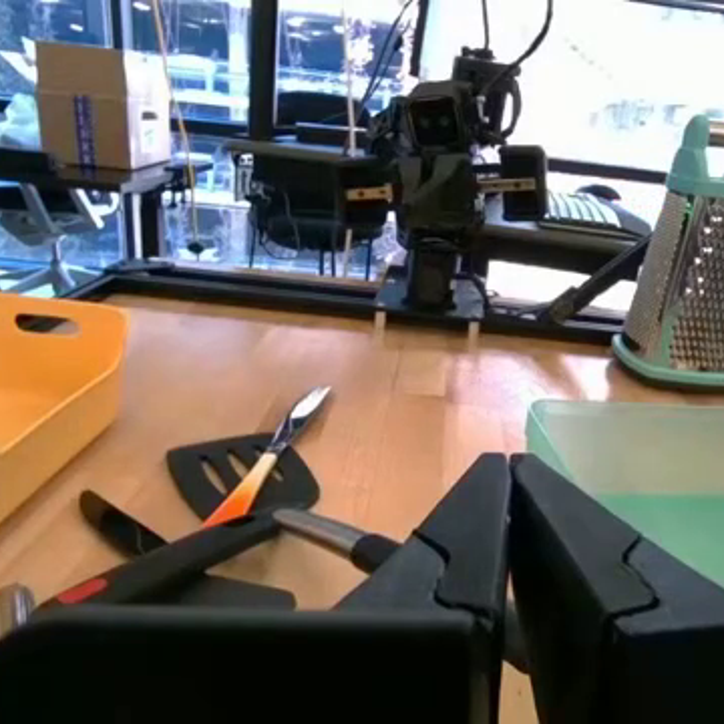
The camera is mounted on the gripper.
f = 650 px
(1) The black slotted turner near (x=204, y=487) — left of the gripper or not?
Solution: yes
(2) Along the approach axis only, how far from the fingertips to the black slotted turner near (x=204, y=487)? Roughly is fine.
Solution: approx. 10 inches
(3) up/down in my cam frame to face the black slotted turner near (x=204, y=487)
Solution: down
